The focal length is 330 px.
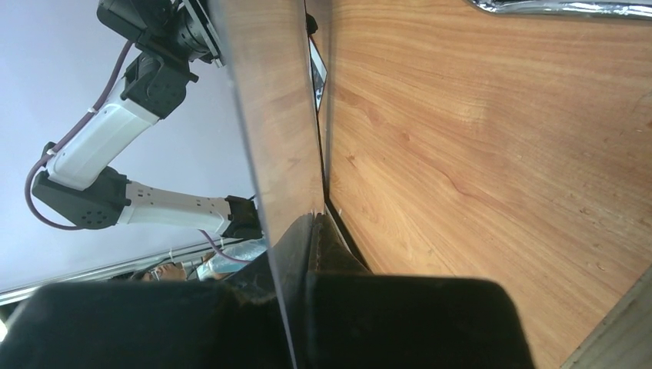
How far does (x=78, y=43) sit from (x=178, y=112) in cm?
24.8

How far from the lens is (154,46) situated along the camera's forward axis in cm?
39.4

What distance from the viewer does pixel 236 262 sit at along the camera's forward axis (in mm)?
1067

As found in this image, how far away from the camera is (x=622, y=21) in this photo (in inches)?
4.04

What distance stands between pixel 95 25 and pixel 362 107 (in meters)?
0.74

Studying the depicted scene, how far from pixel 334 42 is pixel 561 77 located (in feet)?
0.75

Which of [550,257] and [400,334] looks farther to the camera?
[550,257]

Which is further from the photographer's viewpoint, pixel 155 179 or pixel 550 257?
pixel 155 179

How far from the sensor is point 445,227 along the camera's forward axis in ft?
0.69

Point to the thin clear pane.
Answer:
(269, 100)

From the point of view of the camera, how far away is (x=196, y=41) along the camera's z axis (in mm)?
376

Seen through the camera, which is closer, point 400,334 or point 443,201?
point 400,334

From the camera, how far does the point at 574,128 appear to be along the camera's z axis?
0.402 ft

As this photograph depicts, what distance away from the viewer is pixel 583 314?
13.4 centimetres

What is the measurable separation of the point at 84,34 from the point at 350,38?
2.391 feet

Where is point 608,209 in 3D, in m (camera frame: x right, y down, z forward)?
(0.103, 0.010, 0.117)

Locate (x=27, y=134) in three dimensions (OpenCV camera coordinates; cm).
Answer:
(-69.8, -11.5, 77.2)

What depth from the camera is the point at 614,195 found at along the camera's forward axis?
11.5 cm
